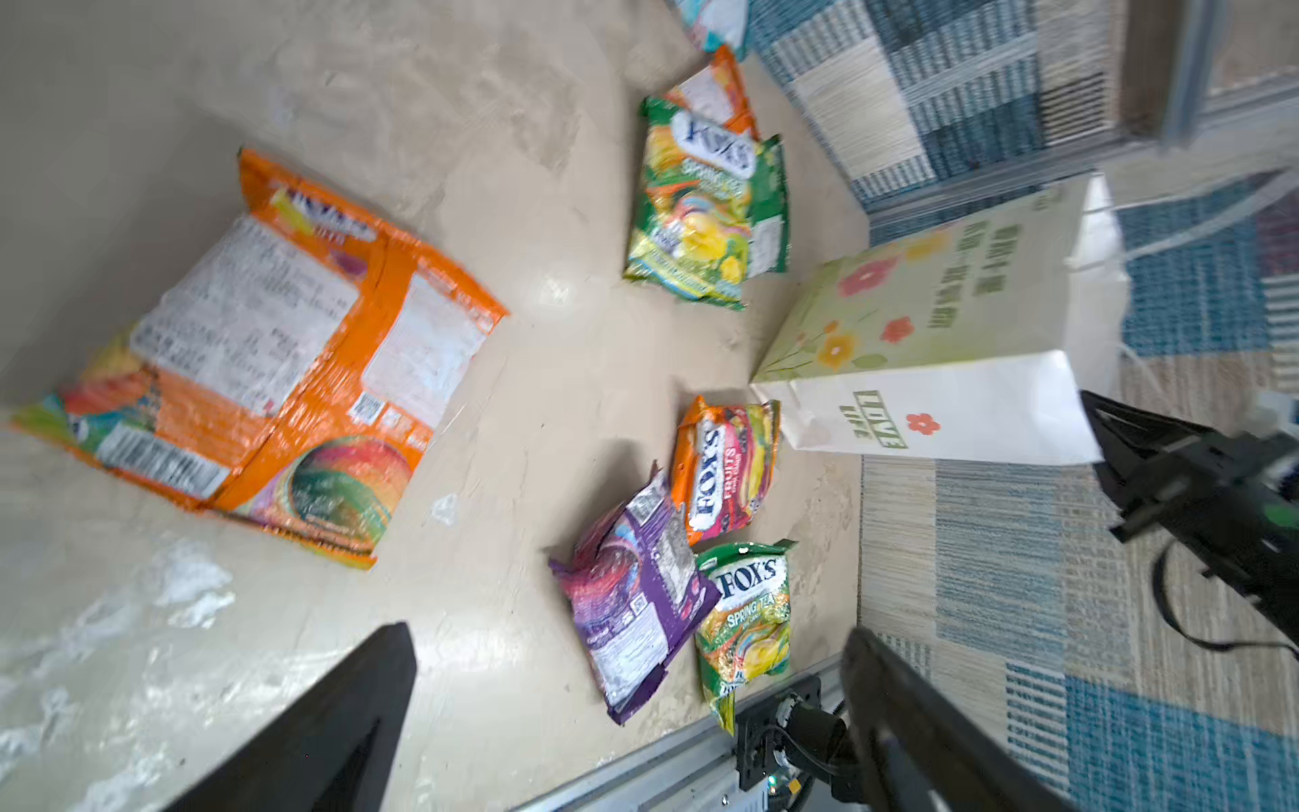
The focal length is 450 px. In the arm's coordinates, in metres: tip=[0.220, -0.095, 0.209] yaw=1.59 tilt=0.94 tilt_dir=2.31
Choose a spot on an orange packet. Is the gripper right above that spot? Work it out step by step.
Orange packet: at (264, 401)
Spot straight below the gripper: (362, 530)
Gap right in the image ~ -0.044 m
Gap up in the image ~ 0.056 m
Image right, in the arm's axes = (cos(yaw), sin(yaw)) = (cos(1.59), sin(1.59)) = (-0.019, 1.000)
Image up, in the arm's axes = (-sin(yaw), cos(yaw)) = (-1.000, -0.019)
Move = gap right * image right + gap up * image up = -0.044 * (-0.019, 1.000) + 0.056 * (-1.000, -0.019) = (-0.055, -0.045) m
Target = tip + move = (0.220, -0.095) + (-0.055, -0.045) = (0.165, -0.140) m
Length of the move = sqrt((-0.055)**2 + (-0.045)**2) = 0.071 m
Lined up (within 0.02 m)? 0.071 >= 0.02, so no
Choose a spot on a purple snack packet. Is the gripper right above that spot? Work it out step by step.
Purple snack packet: at (643, 599)
Spot straight below the gripper: (362, 530)
Gap right in the image ~ 0.177 m
Gap up in the image ~ -0.067 m
Image right, in the arm's axes = (cos(yaw), sin(yaw)) = (cos(1.59), sin(1.59)) = (-0.019, 1.000)
Image up, in the arm's axes = (-sin(yaw), cos(yaw)) = (-1.000, -0.019)
Move = gap right * image right + gap up * image up = 0.177 * (-0.019, 1.000) + (-0.067) * (-1.000, -0.019) = (0.064, 0.178) m
Target = tip + move = (0.220, -0.095) + (0.064, 0.178) = (0.284, 0.083) m
Length of the move = sqrt(0.064**2 + 0.178**2) = 0.189 m
Lined up (within 0.02 m)? 0.189 >= 0.02, so no
